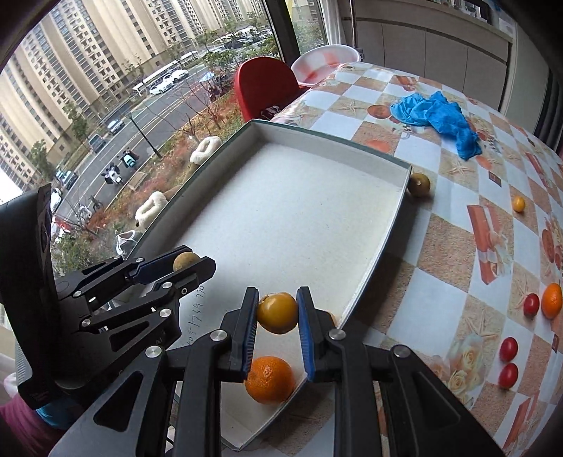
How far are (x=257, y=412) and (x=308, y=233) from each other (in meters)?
0.167

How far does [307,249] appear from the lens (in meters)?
0.193

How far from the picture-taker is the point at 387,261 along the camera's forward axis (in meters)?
0.172

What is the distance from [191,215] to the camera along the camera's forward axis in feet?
0.802

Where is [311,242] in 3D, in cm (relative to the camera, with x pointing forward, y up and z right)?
(19.5, -0.2, 3.2)

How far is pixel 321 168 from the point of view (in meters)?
0.235

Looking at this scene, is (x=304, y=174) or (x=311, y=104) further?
(x=311, y=104)

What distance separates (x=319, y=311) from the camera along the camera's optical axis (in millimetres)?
97

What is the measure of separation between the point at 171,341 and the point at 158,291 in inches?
1.38

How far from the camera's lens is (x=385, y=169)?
0.191 m

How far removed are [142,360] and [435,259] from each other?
0.221 metres

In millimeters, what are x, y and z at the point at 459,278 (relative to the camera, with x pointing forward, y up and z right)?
(143, -35, 168)

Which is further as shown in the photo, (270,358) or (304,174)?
(304,174)

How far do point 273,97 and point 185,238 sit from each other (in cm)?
81.5

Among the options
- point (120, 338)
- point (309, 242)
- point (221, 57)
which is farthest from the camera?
point (221, 57)

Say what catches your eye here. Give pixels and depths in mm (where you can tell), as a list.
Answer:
- small yellow fruit (518, 204)
- checked tablecloth (457, 246): 156 mm
- yellow-orange fruit (277, 313): 103 mm
- brown fruit (419, 185): 176 mm
- orange (269, 380): 121 mm

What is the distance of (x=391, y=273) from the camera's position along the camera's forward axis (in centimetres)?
16.6

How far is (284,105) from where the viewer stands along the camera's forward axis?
79.7 centimetres
